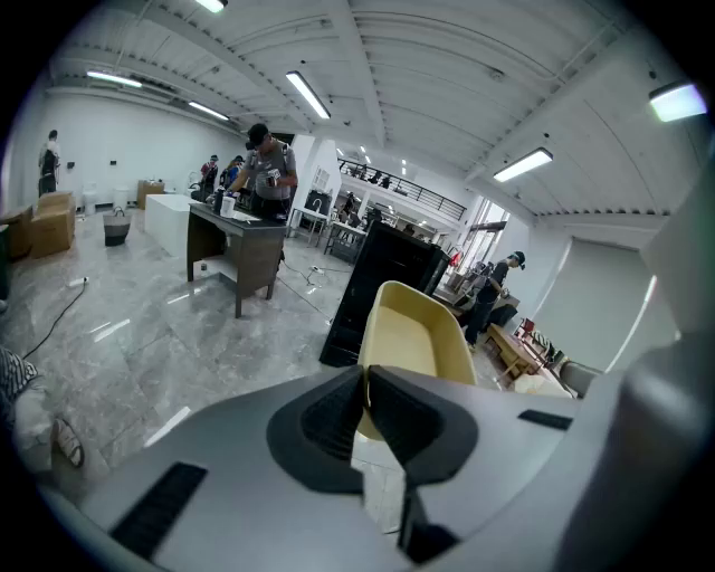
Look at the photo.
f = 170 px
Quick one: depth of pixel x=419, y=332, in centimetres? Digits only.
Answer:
19.9
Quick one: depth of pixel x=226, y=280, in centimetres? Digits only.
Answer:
154.8
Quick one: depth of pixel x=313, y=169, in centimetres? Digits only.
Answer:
354.2
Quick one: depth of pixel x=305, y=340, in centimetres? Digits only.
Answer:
134.2
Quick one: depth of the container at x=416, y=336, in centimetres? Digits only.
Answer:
19.2
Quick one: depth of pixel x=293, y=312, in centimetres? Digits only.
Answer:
159.6
